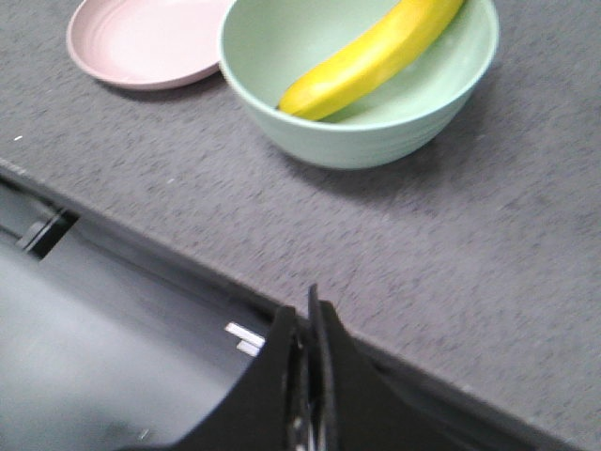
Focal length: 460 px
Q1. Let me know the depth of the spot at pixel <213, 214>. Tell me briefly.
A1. Somewhere near 14.6 inches.

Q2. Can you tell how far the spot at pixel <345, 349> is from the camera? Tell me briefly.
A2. Looks like 3.5 inches.

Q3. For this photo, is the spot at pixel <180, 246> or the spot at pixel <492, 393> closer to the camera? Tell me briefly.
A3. The spot at pixel <492, 393> sits closer.

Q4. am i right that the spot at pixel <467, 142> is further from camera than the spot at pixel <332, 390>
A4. Yes

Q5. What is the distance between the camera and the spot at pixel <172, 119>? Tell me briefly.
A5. Its depth is about 16.9 inches.

